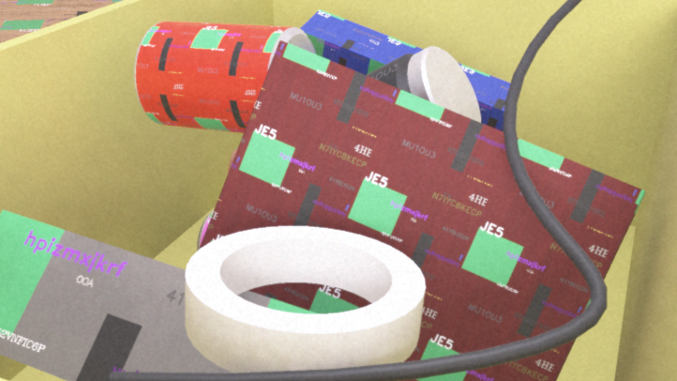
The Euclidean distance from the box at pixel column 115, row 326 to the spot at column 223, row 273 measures 3 inches.
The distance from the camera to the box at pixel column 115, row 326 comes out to 15 inches.
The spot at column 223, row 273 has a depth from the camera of 14 inches.
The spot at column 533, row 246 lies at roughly 16 inches from the camera.
